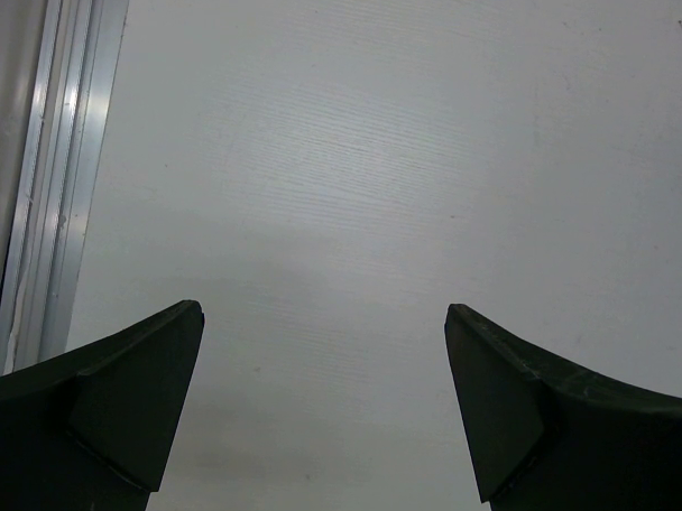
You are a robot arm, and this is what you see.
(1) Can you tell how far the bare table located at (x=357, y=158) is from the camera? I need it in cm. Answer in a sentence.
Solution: In camera coordinates, the bare table located at (x=357, y=158) has a depth of 38.5 centimetres.
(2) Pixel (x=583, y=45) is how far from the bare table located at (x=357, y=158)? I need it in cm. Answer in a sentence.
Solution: A string stretched from the bare table located at (x=357, y=158) to pixel (x=583, y=45) would measure 25.0 centimetres.
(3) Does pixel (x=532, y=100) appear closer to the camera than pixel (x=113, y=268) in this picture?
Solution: nope
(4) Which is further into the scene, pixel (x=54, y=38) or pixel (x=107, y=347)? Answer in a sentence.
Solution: Given pixel (x=54, y=38) and pixel (x=107, y=347), the farther one from the lens is pixel (x=54, y=38).
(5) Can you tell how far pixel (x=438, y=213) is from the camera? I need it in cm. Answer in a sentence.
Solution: The camera is separated from pixel (x=438, y=213) by 39.7 centimetres.
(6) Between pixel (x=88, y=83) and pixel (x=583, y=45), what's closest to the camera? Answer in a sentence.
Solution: Comparing how far pixel (x=88, y=83) and pixel (x=583, y=45) are from the camera, the nearer is pixel (x=88, y=83).
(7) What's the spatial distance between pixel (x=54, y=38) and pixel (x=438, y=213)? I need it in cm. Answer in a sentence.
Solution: As the crow flies, pixel (x=54, y=38) to pixel (x=438, y=213) is 34.7 centimetres.
